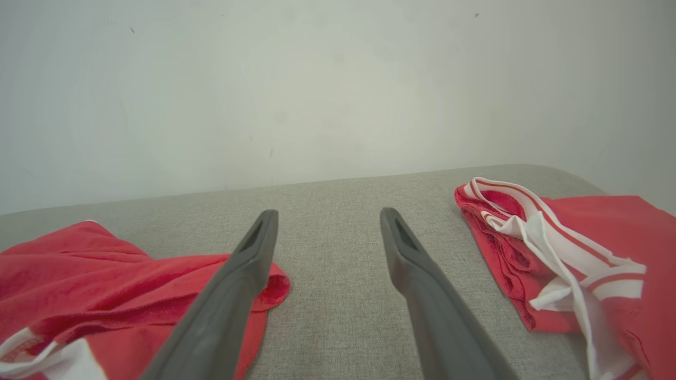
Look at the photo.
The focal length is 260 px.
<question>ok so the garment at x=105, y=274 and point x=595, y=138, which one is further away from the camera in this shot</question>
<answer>point x=595, y=138</answer>
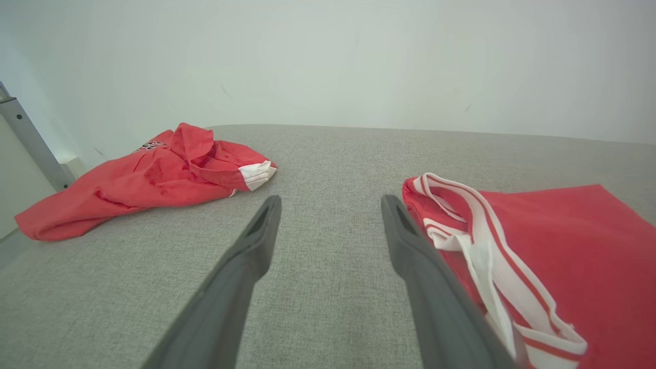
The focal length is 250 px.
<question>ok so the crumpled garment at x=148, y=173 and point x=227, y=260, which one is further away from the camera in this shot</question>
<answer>the crumpled garment at x=148, y=173</answer>
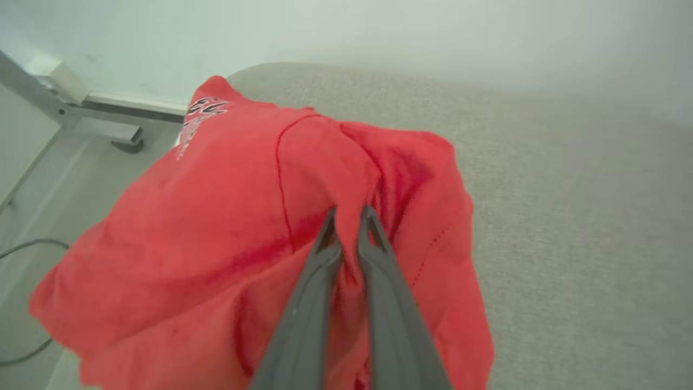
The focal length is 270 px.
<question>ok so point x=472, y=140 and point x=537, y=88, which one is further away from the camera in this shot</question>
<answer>point x=537, y=88</answer>
